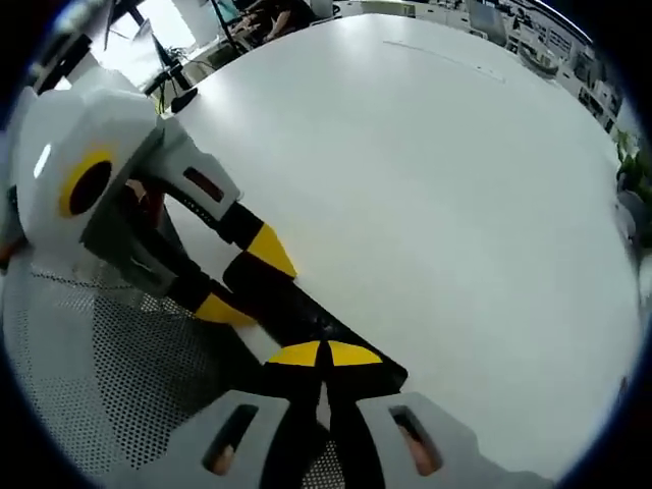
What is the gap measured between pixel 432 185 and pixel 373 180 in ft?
0.17

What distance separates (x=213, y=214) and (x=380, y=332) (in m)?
0.13

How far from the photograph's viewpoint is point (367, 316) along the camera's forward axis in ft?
0.46

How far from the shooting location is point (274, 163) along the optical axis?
0.21m

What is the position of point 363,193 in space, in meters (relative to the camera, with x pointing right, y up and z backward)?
(0.033, 0.044, -0.177)

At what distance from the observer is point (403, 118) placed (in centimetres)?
20.4

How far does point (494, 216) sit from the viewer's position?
14.4 centimetres

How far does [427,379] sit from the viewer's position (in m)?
0.11

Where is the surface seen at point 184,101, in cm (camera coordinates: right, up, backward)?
(-36.6, 37.6, -37.8)

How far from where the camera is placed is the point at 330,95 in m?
0.25

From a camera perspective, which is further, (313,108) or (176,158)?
(313,108)

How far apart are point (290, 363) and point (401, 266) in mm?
103

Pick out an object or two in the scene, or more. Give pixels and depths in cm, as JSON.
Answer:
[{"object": "remote control", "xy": [290, 311], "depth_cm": 13.7}, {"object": "table", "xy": [428, 183], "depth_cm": 16.8}]

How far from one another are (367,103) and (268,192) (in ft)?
0.56

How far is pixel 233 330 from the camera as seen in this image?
0.14m

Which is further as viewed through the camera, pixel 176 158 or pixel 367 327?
pixel 367 327

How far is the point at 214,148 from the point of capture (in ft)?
0.83

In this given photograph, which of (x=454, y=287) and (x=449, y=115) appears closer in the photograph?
(x=454, y=287)
